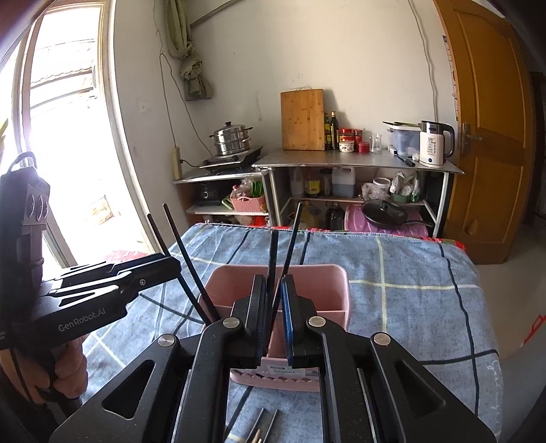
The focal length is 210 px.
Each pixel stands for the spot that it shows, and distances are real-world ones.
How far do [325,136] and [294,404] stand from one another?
1.411 metres

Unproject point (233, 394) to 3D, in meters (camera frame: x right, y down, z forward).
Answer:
(-0.051, 0.219, 0.210)

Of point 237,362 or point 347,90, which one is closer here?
point 237,362

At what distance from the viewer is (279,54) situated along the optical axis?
43.41 inches

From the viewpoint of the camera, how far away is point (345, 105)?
1.169m

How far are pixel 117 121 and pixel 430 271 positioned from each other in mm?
1575

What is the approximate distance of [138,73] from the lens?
0.867 metres

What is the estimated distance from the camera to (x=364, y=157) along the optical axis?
107.6cm

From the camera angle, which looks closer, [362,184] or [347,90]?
[347,90]

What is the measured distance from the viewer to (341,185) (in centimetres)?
134.6

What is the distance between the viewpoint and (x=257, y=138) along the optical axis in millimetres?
1505

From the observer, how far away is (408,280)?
1.065 ft

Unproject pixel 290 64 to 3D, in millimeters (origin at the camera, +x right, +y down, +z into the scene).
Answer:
(129, -1148, 1131)

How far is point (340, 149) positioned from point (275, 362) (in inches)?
51.48

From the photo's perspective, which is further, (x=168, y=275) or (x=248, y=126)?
(x=248, y=126)

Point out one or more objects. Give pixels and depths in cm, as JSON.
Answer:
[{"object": "dark stick", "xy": [273, 258], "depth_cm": 13.8}]

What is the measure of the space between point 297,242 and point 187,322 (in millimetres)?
296

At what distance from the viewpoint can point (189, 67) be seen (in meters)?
1.163
